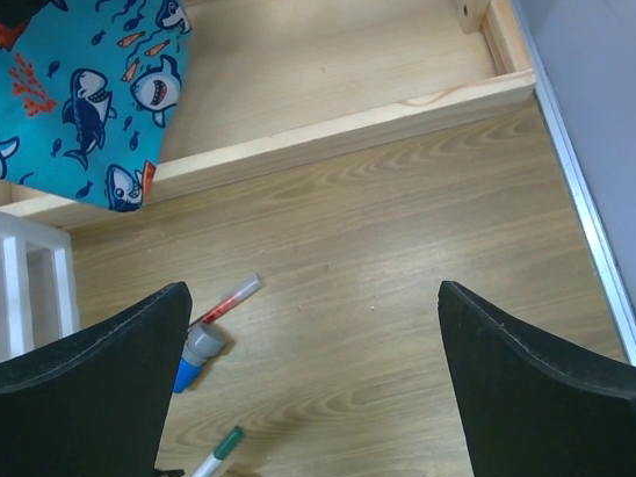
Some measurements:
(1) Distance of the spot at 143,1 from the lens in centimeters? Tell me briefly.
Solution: 35.4 cm or so.
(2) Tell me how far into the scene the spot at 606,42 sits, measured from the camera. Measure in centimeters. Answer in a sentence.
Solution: That's 39.4 cm.
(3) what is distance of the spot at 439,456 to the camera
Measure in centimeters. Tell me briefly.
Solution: 40.5 cm from the camera.
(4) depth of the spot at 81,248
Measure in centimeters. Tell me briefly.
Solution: Estimated at 49.1 cm.
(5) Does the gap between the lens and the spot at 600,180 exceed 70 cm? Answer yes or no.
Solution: no
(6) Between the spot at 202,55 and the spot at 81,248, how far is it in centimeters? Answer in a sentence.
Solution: They're about 25.0 cm apart.
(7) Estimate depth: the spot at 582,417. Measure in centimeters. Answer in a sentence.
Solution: It's roughly 6.5 cm from the lens.
